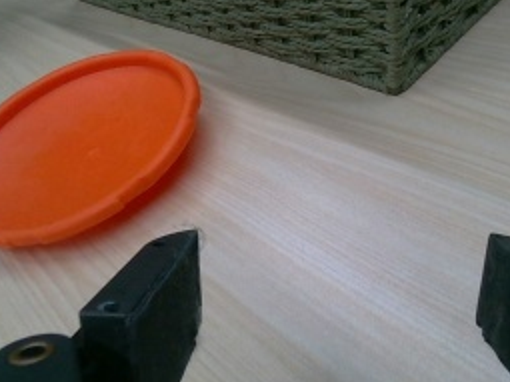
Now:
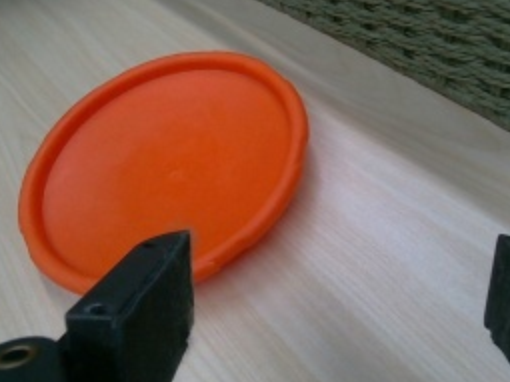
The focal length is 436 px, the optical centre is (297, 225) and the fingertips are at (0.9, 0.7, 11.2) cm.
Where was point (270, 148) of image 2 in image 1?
[171, 116]
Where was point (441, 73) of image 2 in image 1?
[310, 50]
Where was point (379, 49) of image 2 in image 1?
[264, 43]
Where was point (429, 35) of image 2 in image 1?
[295, 20]
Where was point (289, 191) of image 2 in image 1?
[183, 137]
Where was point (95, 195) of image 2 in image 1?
[18, 174]
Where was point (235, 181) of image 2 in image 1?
[142, 146]
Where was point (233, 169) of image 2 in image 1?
[140, 138]
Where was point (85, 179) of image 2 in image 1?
[9, 163]
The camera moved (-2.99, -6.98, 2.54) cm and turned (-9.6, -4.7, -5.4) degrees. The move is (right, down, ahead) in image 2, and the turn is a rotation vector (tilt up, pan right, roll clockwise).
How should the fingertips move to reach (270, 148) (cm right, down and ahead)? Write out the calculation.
Match in image 1: (171, 116)
Lens distortion: small
Corrected for the turn = (171, 116) rotated by (9.6, 4.7, 5.4) degrees = (217, 27)
Shift in y = 27 - 148 = -121 px
Pixels from centre = 27 - 225 = -198 px
Depth = (focal length * move down - pixels from centre * move ahead) / shift = (436 * (-6.98) - (-198) * 2.54) / (-121) = (-3043.28 - (-502.92)) / (-121) = -2540.36 / (-121) = 21.0 cm
Right of the camera = (x - centre x) * depth / focal length = (270 - 297) * 21.0 / 436 = -1.3 cm
Down from the camera = (y - centre y) * depth / focal length = (148 - 225) * 21.0 / 436 = -3.7 cm
Offset = (right, down, depth) - fingertips = (-1.3, -3.7, 21.0) - (0.9, 0.7, 11.2) = (-2.2, -4.4, 9.8) cm
Between the fingers? no
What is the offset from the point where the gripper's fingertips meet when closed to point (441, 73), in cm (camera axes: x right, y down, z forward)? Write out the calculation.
Match in image 1: (310, 50)
Lens distortion: small
Corrected for the turn = (310, 50) rotated by (9.6, 4.7, 5.4) degrees = (370, -40)
Shift in y = -40 - 73 = -113 px
Pixels from centre = -40 - 225 = -265 px
Depth = (focal length * move down - pixels from centre * move ahead) / shift = (436 * (-6.98) - (-265) * 2.54) / (-113) = (-3043.28 - (-673.1)) / (-113) = -2370.18 / (-113) = 21.0 cm
Right of the camera = (x - centre x) * depth / focal length = (441 - 297) * 21.0 / 436 = 6.9 cm
Down from the camera = (y - centre y) * depth / focal length = (73 - 225) * 21.0 / 436 = -7.3 cm
Offset = (right, down, depth) - fingertips = (6.9, -7.3, 21.0) - (0.9, 0.7, 11.2) = (6.0, -8.0, 9.8) cm
Between the fingers? no
